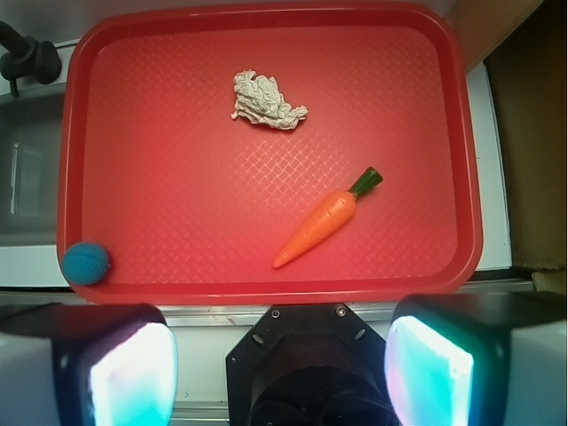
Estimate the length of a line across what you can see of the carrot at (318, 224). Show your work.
Actual size ~ 12.9 cm
Edges: (273, 265), (378, 173)
Size in pixels = sqrt((378 - 273)**2 + (265 - 173)**2) = 140 px
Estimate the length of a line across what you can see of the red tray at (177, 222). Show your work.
Actual size ~ 41.1 cm
Edges: (60, 161), (473, 147)
Size in pixels = sqrt((473 - 60)**2 + (161 - 147)**2) = 413 px
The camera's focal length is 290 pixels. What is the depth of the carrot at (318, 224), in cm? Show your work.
Depth = focal length * actual size / size in pixels = 290 * 12.9 / 140 = 26.7 cm
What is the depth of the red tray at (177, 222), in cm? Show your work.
Depth = focal length * actual size / size in pixels = 290 * 41.1 / 413 = 28.9 cm
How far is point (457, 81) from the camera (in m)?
0.277
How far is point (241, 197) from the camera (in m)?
0.285
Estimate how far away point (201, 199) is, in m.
0.286
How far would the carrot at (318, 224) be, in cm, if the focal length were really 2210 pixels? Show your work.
Depth = focal length * actual size / size in pixels = 2210 * 12.9 / 140 = 203.6 cm
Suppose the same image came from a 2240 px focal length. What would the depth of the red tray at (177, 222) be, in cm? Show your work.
Depth = focal length * actual size / size in pixels = 2240 * 41.1 / 413 = 222.9 cm
